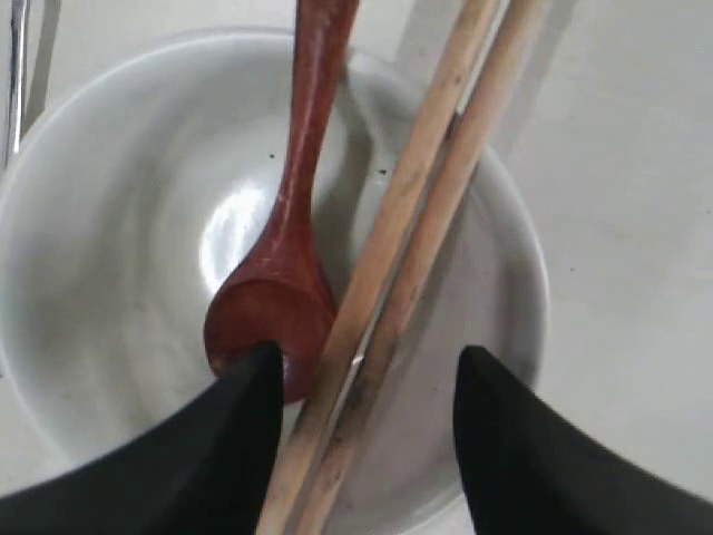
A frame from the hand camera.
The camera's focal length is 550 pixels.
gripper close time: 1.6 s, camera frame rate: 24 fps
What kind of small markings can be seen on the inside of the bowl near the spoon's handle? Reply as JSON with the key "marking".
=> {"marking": "small dark specks"}
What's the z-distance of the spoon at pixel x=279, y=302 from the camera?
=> The camera is 15.1 cm from the spoon at pixel x=279, y=302.
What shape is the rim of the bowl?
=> The rim of the bowl is round.
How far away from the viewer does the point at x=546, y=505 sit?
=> It's roughly 7.0 cm from the lens.
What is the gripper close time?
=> The gripper close time is 1.6 s.
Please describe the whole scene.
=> A pale bowl sits on a light surface with a reddish-brown spoon resting in it. Two light brown sticks lie side by side across the bowl, and two dark gripper fingers reach in from the bottom of the view. Part of a shiny metal object shows at the top left edge.
